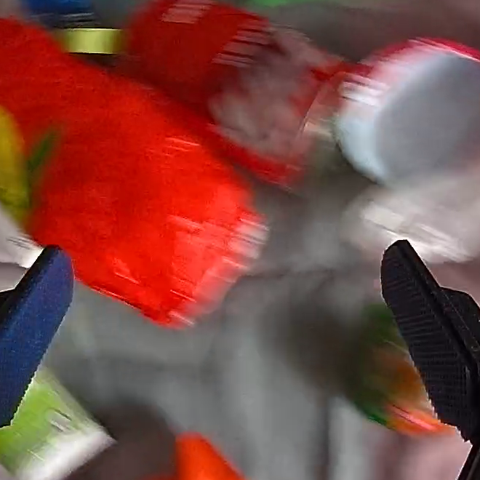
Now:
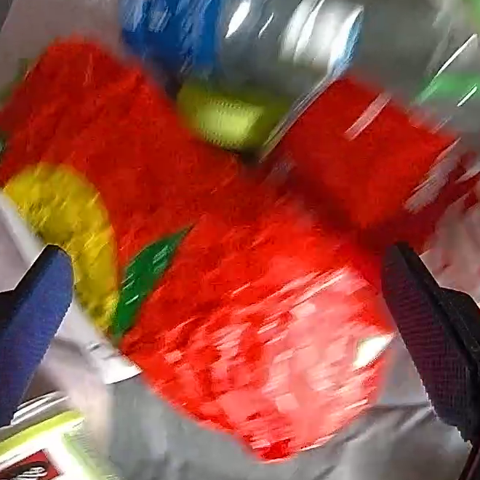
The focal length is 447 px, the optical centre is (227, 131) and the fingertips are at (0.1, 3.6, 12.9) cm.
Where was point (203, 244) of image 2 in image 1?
[85, 129]
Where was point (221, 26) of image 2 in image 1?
out of view
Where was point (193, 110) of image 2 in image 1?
[73, 41]
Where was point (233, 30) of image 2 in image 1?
out of view
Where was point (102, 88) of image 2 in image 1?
[11, 43]
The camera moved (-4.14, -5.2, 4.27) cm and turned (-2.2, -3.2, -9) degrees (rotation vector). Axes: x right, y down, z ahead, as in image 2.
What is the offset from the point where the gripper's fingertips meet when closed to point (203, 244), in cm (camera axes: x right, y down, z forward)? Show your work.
In image 1: (85, 129)
Lens distortion: small
Without the rotation = (85, 129) rotated by (2.2, 3.2, 9) degrees = (115, 92)
Shift in y = 92 − 244 = -152 px
Pixels from centre = 92 − 131 = -39 px
Depth = (focal length × move down − pixels from centre × move ahead) ÷ shift = (447 × (-5.2) − (-39) × 4.27) ÷ (-152) = (-2324.4 − (-166.53)) ÷ (-152) = -2157.87 ÷ (-152) = 14.2 cm
Right of the camera = (x − centre x) × depth ÷ focal length = (203 − 227) × 14.2 ÷ 447 = -0.8 cm
Down from the camera = (y − centre y) × depth ÷ focal length = (244 − 131) × 14.2 ÷ 447 = 3.6 cm
Offset = (right, down, depth) − fingertips = (-0.8, 3.6, 14.2) − (0.1, 3.6, 12.9) = (-0.9, 0.0, 1.3) cm
Between the fingers? maybe
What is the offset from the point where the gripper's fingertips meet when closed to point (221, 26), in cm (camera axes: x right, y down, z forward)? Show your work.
In image 1: out of view, so can't triangulate
Depth by eye ≈ 15.3 cm
Right of the camera = (x − centre x) × depth ÷ focal length = (221 − 227) × 15.3 ÷ 447 = -0.2 cm
Down from the camera = (y − centre y) × depth ÷ focal length = (26 − 131) × 15.3 ÷ 447 = -3.6 cm
Offset = (right, down, depth) − fingertips = (-0.2, -3.6, 15.3) − (0.1, 3.6, 12.9) = (-0.3, -7.2, 2.4) cm
Between the fingers? no
